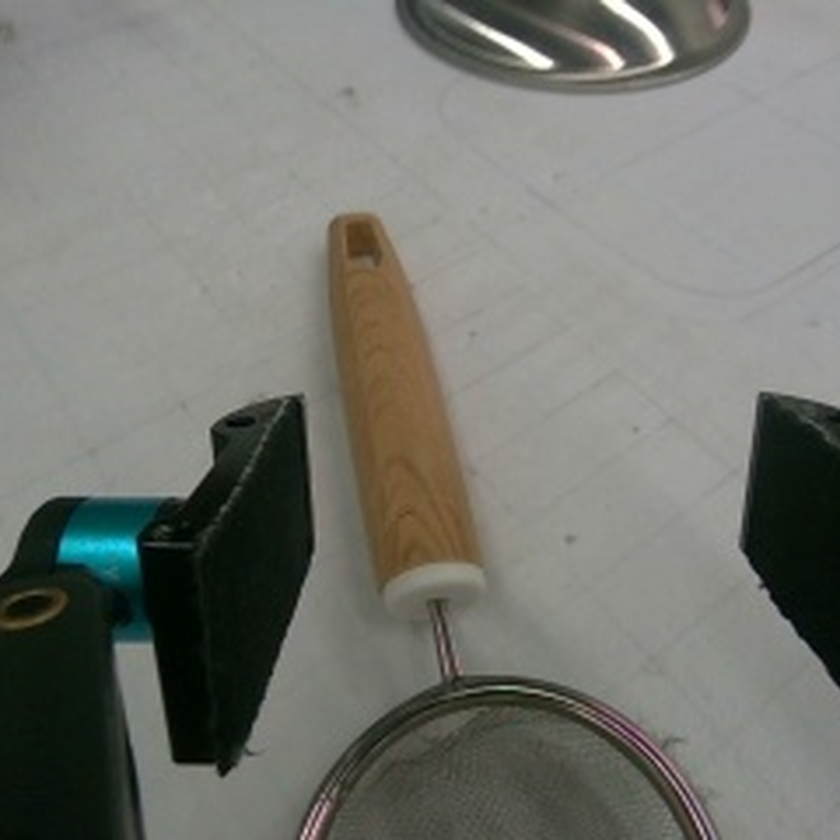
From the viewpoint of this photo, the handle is 16 cm away.
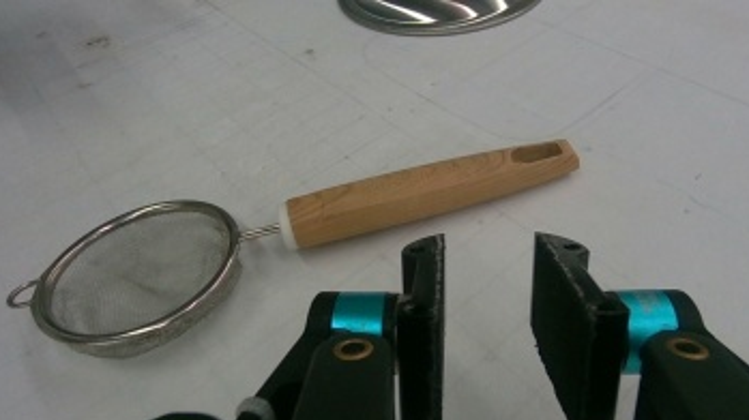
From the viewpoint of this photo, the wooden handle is 18 cm away.
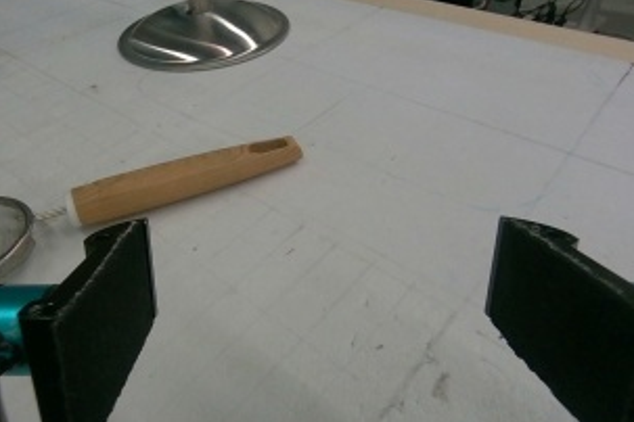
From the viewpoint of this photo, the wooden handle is 22 cm away.
